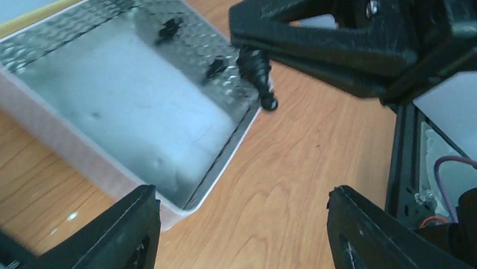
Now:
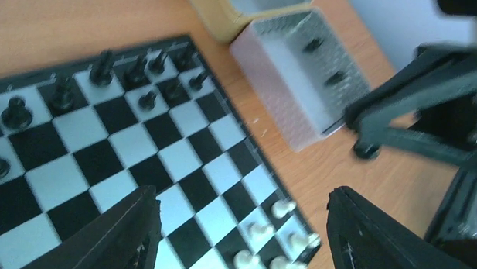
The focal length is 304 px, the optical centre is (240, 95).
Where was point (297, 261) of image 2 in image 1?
out of view
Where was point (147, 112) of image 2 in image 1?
out of view
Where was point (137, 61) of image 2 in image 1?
out of view
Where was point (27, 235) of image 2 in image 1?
out of view
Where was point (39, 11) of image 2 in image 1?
out of view
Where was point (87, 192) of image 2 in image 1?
out of view
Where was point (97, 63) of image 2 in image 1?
out of view
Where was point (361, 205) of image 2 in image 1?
on the gripper
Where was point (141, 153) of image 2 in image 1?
out of view
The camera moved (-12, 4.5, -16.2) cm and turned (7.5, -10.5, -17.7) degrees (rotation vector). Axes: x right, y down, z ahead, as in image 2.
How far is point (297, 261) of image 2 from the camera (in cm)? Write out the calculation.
In image 1: out of view, so can't triangulate
Depth ≈ 30.0 cm
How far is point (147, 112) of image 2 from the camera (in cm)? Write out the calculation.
In image 1: out of view, so can't triangulate
Depth ≈ 28.6 cm
